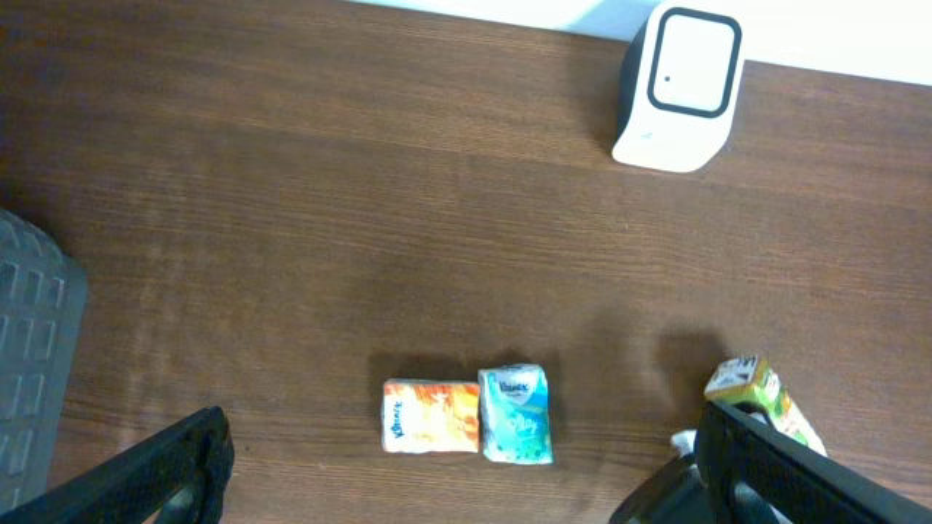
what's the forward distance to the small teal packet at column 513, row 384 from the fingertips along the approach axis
about 22.1 cm

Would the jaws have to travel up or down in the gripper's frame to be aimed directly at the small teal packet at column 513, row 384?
down

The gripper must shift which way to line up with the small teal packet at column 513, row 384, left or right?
right

